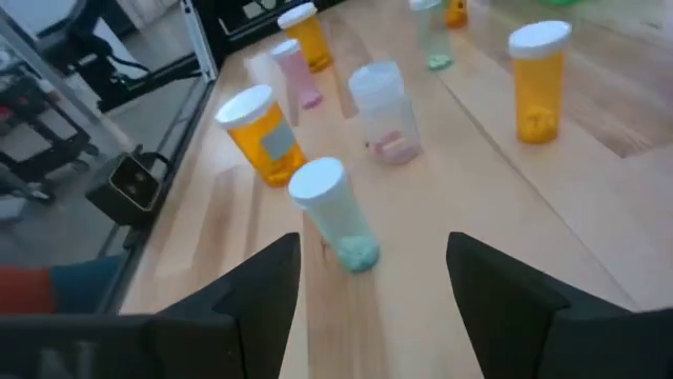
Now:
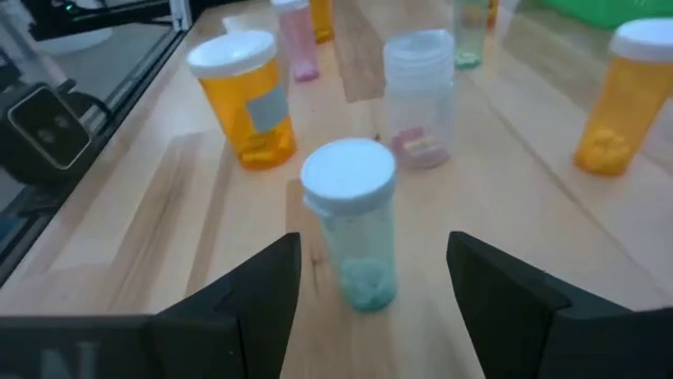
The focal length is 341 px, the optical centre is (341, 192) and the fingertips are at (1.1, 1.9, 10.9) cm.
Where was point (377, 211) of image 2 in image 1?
[338, 201]
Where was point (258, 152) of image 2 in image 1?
[277, 173]
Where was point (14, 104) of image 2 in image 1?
[111, 172]
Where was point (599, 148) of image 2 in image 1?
[532, 123]
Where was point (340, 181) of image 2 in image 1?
[309, 187]
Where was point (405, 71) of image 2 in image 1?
[367, 96]
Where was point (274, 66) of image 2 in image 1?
[276, 109]
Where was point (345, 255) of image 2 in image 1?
[337, 236]
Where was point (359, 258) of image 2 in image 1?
[348, 236]
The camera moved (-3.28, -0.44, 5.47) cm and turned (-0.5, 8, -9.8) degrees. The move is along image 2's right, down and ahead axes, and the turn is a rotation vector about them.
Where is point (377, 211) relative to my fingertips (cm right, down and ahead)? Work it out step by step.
Match in image 1: (338, 201)
Lens distortion: small
Without the rotation = (338, 201) rotated by (0.5, -8, 9.8) degrees = (289, 193)
Shift in x = 289 - 377 = -88 px
Pixels from centre = 289 - 341 = -52 px
Depth = (focal length * move right - pixels from centre * move ahead) / shift = (341 * (-3.28) - (-52) * 5.47) / (-88) = (-1118.48 - (-284.44)) / (-88) = -834.04 / (-88) = 9.5 cm
Right of the camera = (x - centre x) * depth / focal length = (377 - 341) * 9.5 / 341 = 1.0 cm
Down from the camera = (y - centre y) * depth / focal length = (211 - 192) * 9.5 / 341 = 0.5 cm
From the fingertips = (right, down, depth) - fingertips = (1.0, 0.5, 9.5) - (1.1, 1.9, 10.9) = (-0.1, -1.4, -1.4) cm
Between the fingers? maybe
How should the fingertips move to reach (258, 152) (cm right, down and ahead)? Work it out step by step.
Match in image 1: (277, 173)
Lens distortion: small
Without the rotation = (277, 173) rotated by (0.5, -8, 9.8) degrees = (231, 154)
Shift in x = 231 - 258 = -27 px
Pixels from centre = 231 - 341 = -110 px
Depth = (focal length * move right - pixels from centre * move ahead) / shift = (341 * (-3.28) - (-110) * 5.47) / (-27) = (-1118.48 - (-601.7)) / (-27) = -516.78 / (-27) = 19.1 cm
Right of the camera = (x - centre x) * depth / focal length = (258 - 341) * 19.1 / 341 = -4.6 cm
Down from the camera = (y - centre y) * depth / focal length = (152 - 192) * 19.1 / 341 = -2.2 cm
From the fingertips = (right, down, depth) - fingertips = (-4.6, -2.2, 19.1) - (1.1, 1.9, 10.9) = (-5.7, -4.1, 8.2) cm
Between the fingers? no
